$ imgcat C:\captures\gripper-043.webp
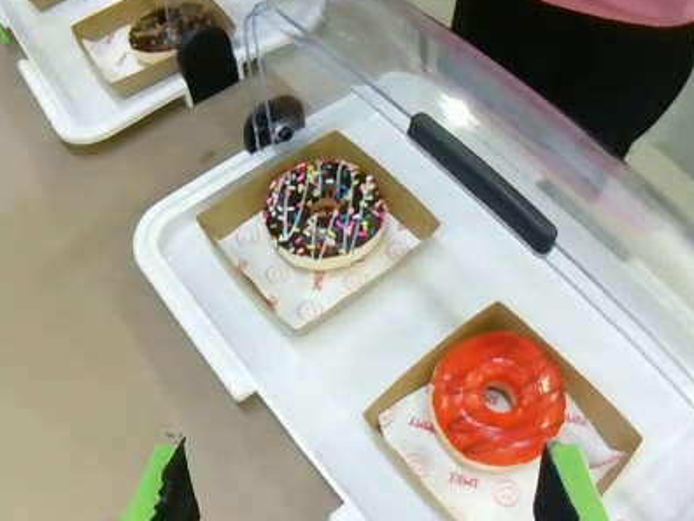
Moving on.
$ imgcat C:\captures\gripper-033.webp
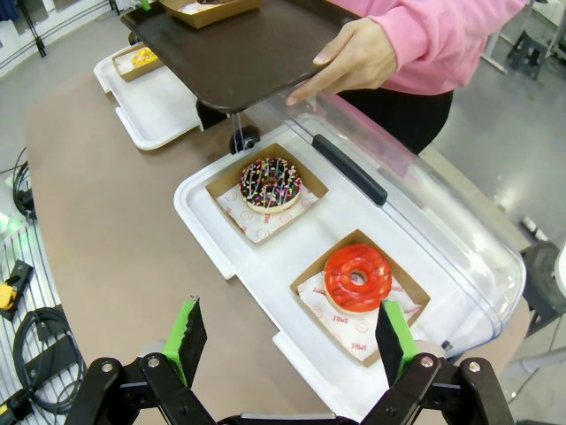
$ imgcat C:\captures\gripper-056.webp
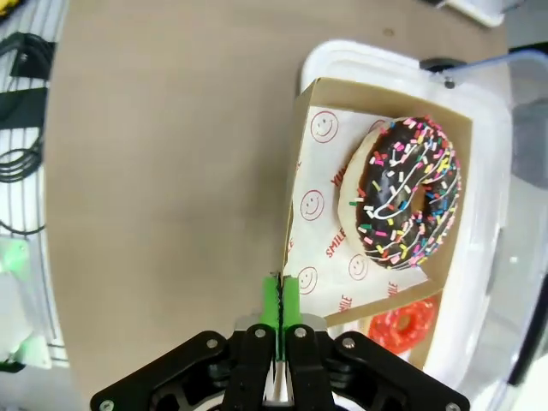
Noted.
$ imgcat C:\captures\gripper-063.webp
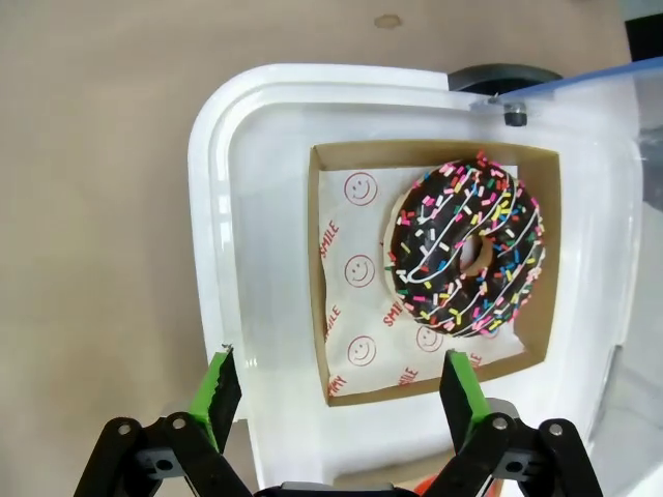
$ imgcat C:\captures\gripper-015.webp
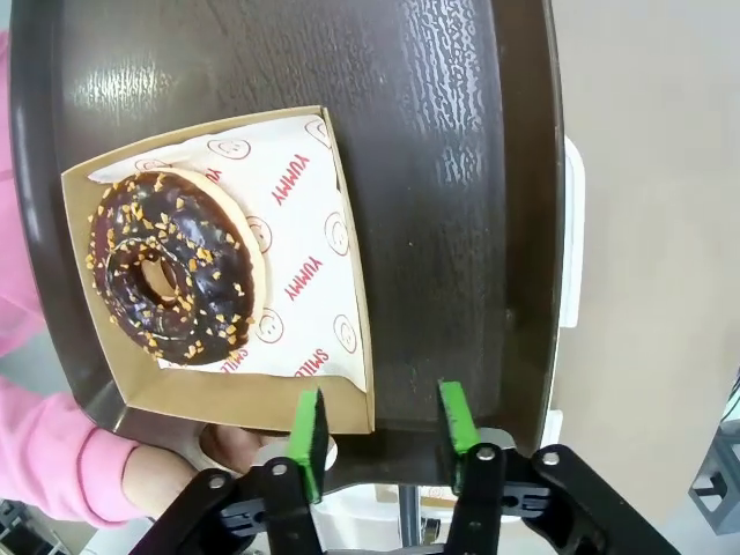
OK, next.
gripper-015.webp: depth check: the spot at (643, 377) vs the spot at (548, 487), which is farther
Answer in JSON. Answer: {"estimate": "spot at (643, 377)"}
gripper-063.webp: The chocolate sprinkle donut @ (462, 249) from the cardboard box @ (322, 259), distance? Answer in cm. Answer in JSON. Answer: {"estimate_cm": 7.0}
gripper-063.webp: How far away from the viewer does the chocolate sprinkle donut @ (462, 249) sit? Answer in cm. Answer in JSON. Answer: {"estimate_cm": 17.5}
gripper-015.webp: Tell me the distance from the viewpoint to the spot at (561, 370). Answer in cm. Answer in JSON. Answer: {"estimate_cm": 39.7}
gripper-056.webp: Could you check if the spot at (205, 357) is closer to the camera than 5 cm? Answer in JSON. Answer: {"estimate": false}
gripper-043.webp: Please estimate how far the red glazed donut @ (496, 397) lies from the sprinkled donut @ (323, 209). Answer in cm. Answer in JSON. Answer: {"estimate_cm": 18.8}
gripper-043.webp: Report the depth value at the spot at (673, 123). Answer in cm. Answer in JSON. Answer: {"estimate_cm": 180.6}
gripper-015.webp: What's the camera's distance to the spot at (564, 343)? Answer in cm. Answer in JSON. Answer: {"estimate_cm": 38.6}
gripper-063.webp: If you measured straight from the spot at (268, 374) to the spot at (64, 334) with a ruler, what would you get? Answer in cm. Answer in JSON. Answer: {"estimate_cm": 13.0}
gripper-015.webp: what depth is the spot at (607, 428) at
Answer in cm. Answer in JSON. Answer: {"estimate_cm": 41.0}
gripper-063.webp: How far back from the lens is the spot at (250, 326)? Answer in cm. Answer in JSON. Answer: {"estimate_cm": 19.5}
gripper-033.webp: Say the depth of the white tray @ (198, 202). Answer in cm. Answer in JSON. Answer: {"estimate_cm": 49.3}
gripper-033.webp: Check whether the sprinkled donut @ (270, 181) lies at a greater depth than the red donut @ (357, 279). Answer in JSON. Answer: {"estimate": true}
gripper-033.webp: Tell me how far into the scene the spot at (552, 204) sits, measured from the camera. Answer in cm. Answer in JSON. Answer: {"estimate_cm": 155.0}
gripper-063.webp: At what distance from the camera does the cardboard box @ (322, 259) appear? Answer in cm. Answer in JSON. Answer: {"estimate_cm": 19.1}
